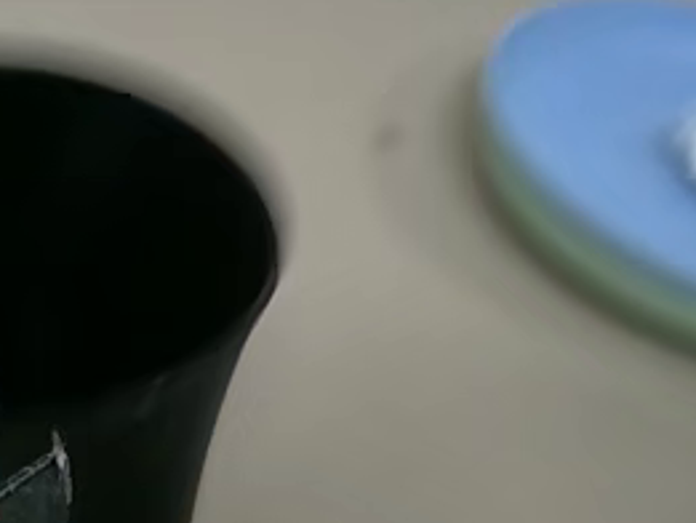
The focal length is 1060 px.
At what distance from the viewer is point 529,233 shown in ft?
1.22

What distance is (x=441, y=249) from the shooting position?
359mm

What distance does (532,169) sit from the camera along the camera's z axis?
1.157ft

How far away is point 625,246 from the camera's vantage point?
0.34m

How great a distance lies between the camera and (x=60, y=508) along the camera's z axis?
9.8cm

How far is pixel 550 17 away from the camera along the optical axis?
1.451 ft

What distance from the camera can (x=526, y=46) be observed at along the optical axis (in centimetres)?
42.4
